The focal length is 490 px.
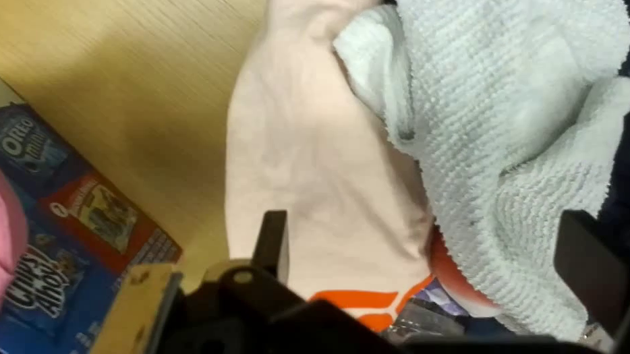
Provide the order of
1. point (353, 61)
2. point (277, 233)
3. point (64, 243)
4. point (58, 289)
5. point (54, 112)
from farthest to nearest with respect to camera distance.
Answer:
point (54, 112) → point (64, 243) → point (58, 289) → point (353, 61) → point (277, 233)

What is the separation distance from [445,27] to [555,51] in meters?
0.053

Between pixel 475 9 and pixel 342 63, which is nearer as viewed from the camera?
pixel 475 9

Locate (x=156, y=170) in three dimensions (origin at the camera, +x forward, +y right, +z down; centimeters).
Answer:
(48.2, -15.1, -0.6)

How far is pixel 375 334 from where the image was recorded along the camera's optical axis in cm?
8.8

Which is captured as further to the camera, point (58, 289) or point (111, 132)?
point (111, 132)

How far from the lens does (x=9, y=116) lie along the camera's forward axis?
430 mm

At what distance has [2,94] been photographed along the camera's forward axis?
1.465ft

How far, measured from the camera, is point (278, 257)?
0.416 ft

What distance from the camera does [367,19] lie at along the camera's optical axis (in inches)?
10.35

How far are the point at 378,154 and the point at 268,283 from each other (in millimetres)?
186

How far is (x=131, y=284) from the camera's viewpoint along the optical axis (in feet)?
0.364

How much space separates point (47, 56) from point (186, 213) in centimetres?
18.7

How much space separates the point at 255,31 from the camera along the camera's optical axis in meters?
0.447

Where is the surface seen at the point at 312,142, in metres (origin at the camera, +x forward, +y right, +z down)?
(0.298, -0.001, -0.021)

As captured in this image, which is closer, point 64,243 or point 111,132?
point 64,243

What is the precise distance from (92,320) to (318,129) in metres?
0.206

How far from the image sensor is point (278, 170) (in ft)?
1.012

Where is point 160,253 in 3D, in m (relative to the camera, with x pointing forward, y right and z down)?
(0.470, -0.144, 0.071)

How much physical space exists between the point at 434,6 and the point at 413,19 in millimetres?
12

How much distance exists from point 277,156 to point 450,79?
120 mm

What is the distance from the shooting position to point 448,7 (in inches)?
9.02

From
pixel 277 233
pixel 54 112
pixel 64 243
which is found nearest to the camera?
pixel 277 233
